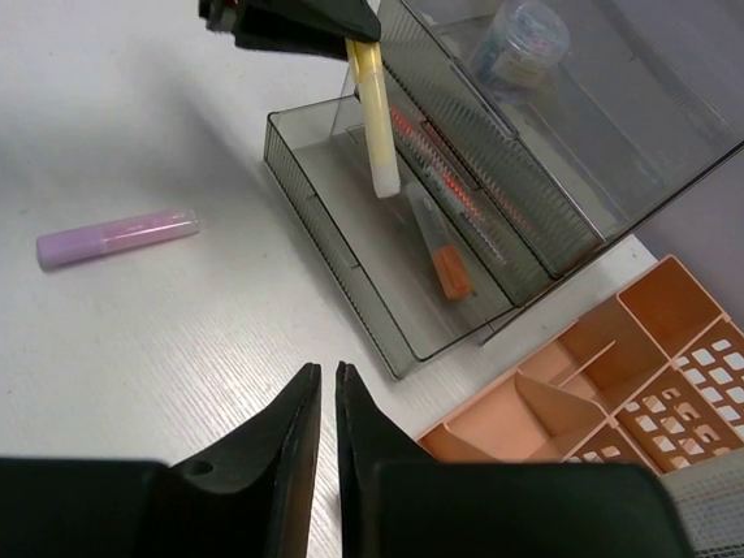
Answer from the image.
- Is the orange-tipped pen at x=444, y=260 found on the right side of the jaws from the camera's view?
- yes
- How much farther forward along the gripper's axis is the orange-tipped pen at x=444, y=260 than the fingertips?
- approximately 23.6 centimeters
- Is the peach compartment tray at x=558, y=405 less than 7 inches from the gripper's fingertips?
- no
